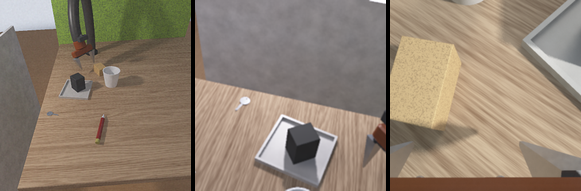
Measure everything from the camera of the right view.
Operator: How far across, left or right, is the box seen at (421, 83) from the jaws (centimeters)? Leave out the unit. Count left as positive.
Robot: 4.0
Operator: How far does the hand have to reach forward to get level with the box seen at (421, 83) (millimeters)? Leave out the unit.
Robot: 17
